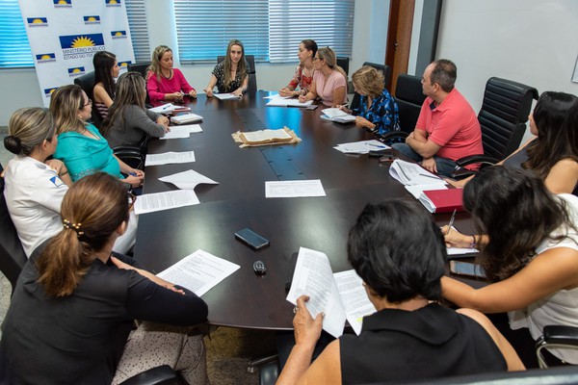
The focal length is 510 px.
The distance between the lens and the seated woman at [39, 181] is 2.11 m.
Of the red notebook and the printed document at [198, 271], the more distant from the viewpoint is the red notebook.
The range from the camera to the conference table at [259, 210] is 2.25 m.
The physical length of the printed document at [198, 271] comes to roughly 0.29 m.
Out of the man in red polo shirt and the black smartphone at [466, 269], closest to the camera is the black smartphone.
